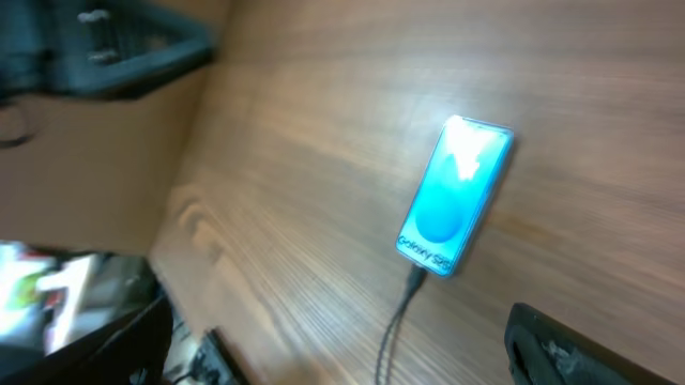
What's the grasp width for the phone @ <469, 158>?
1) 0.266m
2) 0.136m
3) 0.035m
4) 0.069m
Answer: 4) 0.069m
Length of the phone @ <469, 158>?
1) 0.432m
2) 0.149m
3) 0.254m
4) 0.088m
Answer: 2) 0.149m
